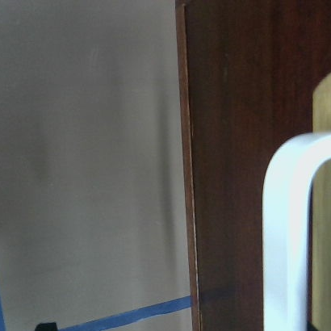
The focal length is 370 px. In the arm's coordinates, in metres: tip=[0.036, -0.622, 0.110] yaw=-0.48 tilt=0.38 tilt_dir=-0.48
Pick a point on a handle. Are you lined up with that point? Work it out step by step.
Handle: pixel (283, 267)
Spot straight below the gripper: (99, 260)
Offset right in the picture ≈ 0.025 m
Offset up in the picture ≈ 0.036 m
Picture right, in the arm's axes = (cos(yaw), sin(yaw)) = (cos(-0.48), sin(-0.48)) = (0.887, -0.462)
Picture up, in the arm's axes = (-sin(yaw), cos(yaw)) = (0.462, 0.887)
Move = offset right × picture right + offset up × picture up = 0.025 × (0.887, -0.462) + 0.036 × (0.462, 0.887) = (0.039, 0.020) m
New position = tip + move = (0.036, -0.622) + (0.039, 0.020) = (0.075, -0.602) m
Distance to move = √(0.039² + 0.020²) = 0.044 m
Lined up (within 0.02 m)? 0.044 ≥ 0.02, so no
